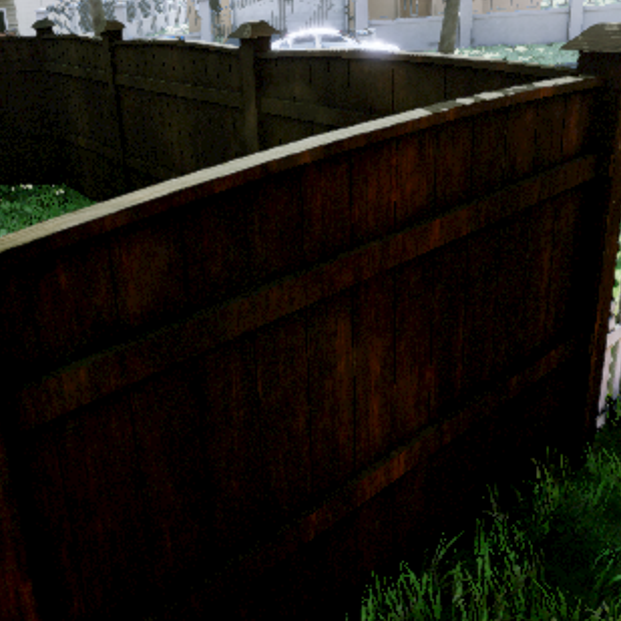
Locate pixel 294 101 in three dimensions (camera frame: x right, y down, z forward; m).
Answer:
(-0.13, -1.69, 5.00)

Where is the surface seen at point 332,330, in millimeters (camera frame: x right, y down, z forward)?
(69, 58, 2509)

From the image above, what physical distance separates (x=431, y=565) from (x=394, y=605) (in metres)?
0.27

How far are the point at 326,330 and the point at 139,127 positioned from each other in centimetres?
556

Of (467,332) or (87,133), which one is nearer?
(467,332)

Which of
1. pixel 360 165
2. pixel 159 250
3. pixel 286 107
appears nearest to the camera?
pixel 159 250

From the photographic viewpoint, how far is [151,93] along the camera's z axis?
6.67m

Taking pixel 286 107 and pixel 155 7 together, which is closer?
pixel 286 107

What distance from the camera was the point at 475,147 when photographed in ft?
9.00

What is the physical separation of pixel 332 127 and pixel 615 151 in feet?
6.61

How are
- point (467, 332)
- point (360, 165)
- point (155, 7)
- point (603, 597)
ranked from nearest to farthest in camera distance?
point (360, 165)
point (467, 332)
point (603, 597)
point (155, 7)

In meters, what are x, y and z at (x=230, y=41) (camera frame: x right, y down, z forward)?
(-3.51, -11.93, 26.74)

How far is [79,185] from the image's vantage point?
30.4ft

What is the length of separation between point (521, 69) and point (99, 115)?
6010 mm

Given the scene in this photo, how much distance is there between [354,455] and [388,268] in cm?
83

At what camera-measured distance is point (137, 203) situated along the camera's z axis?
5.56 feet

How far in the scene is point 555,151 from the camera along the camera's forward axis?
3197mm

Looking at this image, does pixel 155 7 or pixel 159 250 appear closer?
pixel 159 250

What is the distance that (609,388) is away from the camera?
15.2 feet

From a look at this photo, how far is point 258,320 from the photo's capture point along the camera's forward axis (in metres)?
2.17

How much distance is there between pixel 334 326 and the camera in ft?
8.23

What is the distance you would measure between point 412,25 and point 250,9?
310 inches

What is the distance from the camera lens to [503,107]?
2.79 metres
